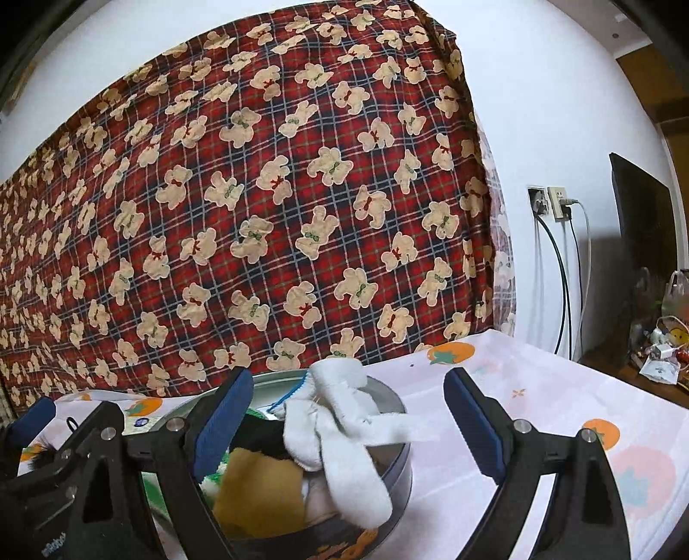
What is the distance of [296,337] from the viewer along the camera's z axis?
446 mm

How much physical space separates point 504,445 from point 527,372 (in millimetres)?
333

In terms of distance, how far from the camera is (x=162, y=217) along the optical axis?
0.360m

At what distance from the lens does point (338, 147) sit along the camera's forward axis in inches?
15.47

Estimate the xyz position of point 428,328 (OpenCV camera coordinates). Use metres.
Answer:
(0.154, 0.060, 0.489)

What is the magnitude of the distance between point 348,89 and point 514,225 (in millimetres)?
456

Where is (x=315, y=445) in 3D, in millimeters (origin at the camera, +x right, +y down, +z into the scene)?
(-22, 102, 161)

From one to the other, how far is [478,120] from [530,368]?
0.446 metres

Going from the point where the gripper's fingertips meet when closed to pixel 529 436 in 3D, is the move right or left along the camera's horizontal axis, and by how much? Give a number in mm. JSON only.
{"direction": "right", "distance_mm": 55}

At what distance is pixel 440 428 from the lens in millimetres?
257

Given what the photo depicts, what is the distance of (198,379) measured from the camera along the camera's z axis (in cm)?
42.8

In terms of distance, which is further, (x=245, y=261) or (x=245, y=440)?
(x=245, y=261)

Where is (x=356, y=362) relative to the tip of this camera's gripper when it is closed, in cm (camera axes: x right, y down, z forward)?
(0.6, 1.7, 8.4)

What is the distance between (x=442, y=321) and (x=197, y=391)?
0.499 m

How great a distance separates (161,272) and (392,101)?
0.522 meters

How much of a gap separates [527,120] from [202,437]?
2.815ft

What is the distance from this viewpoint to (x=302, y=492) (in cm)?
15.0

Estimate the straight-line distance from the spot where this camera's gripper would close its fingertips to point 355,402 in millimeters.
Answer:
70

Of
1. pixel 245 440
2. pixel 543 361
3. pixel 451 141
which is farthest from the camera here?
pixel 451 141

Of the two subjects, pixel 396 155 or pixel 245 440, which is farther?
pixel 396 155

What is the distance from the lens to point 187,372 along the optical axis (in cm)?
41.8

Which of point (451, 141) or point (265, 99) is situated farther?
point (451, 141)

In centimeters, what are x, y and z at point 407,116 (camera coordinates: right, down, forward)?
(11.8, -35.3, 42.2)

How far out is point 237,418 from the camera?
3.58 inches

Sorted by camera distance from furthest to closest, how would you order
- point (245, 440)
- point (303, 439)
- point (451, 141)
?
point (451, 141)
point (245, 440)
point (303, 439)

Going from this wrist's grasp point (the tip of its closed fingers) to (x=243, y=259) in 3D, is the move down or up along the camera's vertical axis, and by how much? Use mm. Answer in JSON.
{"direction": "up", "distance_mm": 97}

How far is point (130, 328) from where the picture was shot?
0.376 meters
